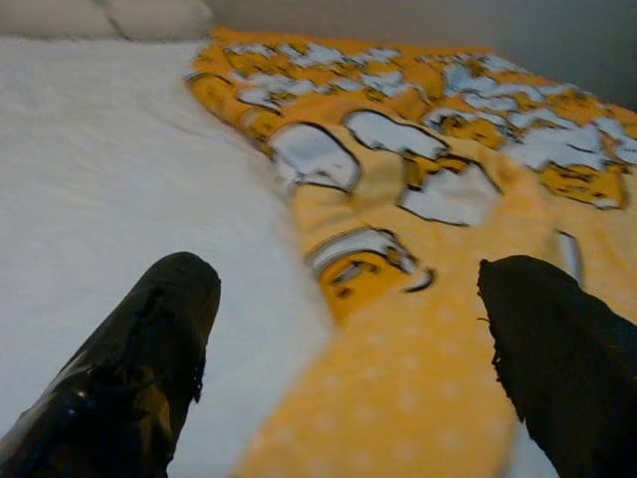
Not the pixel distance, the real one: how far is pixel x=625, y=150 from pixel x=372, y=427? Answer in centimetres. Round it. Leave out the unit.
65
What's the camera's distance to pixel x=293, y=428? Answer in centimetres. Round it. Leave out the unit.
26
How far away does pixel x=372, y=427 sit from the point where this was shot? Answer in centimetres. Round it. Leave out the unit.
25
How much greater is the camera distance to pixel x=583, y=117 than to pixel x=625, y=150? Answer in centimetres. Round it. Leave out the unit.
13
